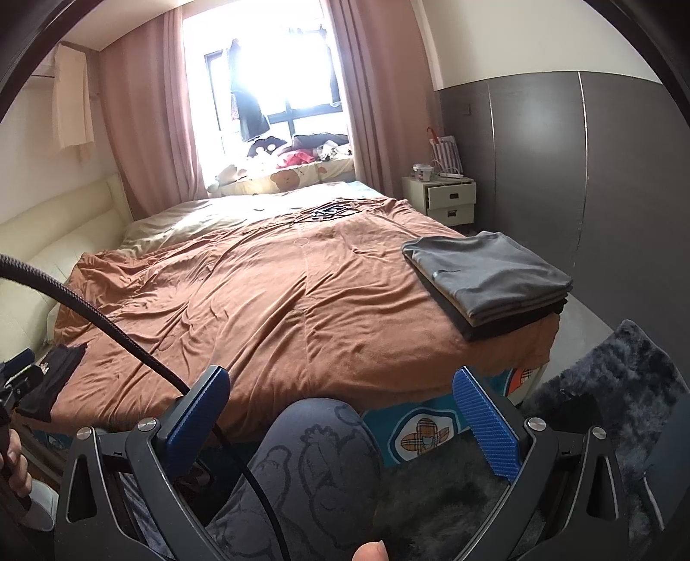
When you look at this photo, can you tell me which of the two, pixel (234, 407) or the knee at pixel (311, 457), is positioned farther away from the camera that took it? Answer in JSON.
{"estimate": "pixel (234, 407)"}
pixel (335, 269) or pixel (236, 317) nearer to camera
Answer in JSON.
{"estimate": "pixel (236, 317)"}
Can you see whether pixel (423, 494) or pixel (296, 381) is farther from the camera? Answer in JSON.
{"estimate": "pixel (423, 494)"}
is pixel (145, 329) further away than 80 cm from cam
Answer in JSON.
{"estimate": false}
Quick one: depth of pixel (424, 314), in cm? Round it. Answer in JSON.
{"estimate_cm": 50}
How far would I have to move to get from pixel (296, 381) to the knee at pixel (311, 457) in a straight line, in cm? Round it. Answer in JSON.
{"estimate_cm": 15}
